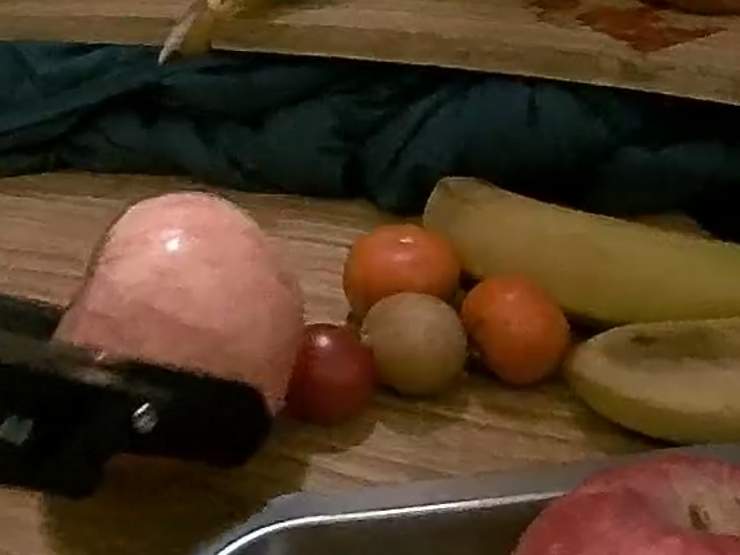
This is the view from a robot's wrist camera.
Which is nearer to the camera, would you say: the red apple at 673,554 or the small orange at 518,330?

The red apple.

Tell me if the small orange at 518,330 would slide into a 0.59 inches opening without touching the sides. (Y/N)

N.

how far away is the red apple at 673,554 from the small orange at 518,330
No need to be exact.

5 inches.

